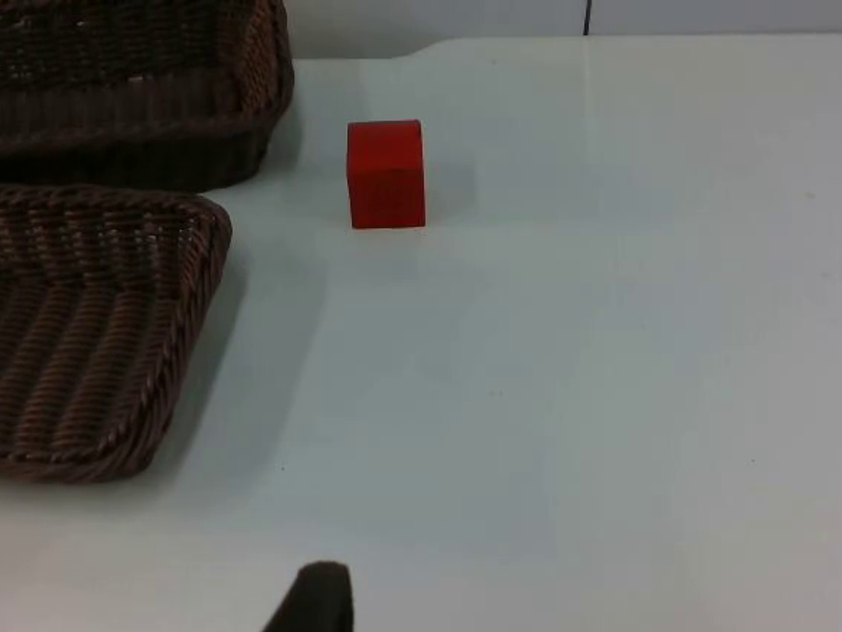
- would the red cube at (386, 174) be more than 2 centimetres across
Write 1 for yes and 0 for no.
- 1
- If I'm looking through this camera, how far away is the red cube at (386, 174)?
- Roughly 0.557 metres.
